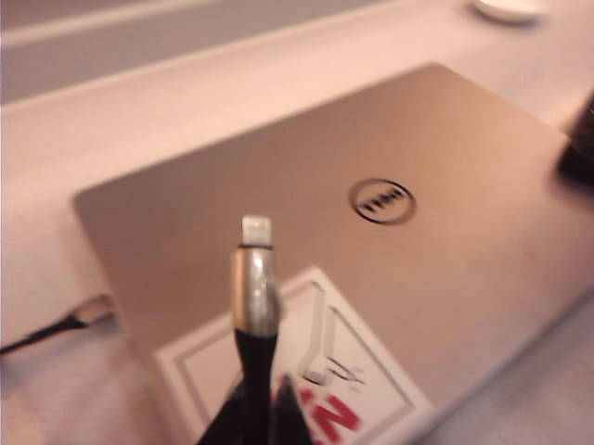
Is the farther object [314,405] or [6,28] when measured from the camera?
[6,28]

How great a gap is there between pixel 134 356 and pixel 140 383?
15 mm

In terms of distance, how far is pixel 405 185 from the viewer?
0.28m

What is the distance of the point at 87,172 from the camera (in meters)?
0.31

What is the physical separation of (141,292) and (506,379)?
190 mm

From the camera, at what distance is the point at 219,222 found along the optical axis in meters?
0.25

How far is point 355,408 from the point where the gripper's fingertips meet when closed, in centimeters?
10.1

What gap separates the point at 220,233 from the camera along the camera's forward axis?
0.24 metres

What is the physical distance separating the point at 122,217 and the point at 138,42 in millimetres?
216

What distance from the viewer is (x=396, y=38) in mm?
464

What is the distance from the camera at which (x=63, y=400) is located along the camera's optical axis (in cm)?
20.1

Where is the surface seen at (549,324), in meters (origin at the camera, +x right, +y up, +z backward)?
(0.123, -0.050, -0.213)

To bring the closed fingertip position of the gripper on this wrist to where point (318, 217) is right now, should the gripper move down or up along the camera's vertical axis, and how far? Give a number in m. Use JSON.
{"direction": "up", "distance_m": 0.042}

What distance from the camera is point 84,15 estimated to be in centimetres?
35.9

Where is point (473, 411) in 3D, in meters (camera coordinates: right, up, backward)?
(0.081, -0.090, -0.203)

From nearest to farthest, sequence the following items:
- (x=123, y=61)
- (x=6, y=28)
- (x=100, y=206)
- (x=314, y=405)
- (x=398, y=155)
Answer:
1. (x=314, y=405)
2. (x=100, y=206)
3. (x=398, y=155)
4. (x=6, y=28)
5. (x=123, y=61)

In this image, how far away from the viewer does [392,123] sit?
321 millimetres

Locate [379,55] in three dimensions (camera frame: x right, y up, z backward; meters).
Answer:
(0.077, 0.175, -0.438)

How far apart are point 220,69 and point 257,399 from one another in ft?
1.24

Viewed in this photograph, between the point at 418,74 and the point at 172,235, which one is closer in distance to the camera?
the point at 172,235

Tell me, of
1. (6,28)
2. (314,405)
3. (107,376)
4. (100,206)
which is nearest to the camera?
(314,405)

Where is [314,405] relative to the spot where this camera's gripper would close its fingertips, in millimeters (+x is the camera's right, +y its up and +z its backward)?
(13, -40, -87)

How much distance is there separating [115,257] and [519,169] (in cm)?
26.3

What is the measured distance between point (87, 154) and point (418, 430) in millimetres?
291

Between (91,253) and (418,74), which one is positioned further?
(418,74)

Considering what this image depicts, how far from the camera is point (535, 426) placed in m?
0.20

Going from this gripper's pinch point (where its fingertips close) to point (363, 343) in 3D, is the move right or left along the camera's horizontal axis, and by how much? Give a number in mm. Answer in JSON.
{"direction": "right", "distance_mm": 37}
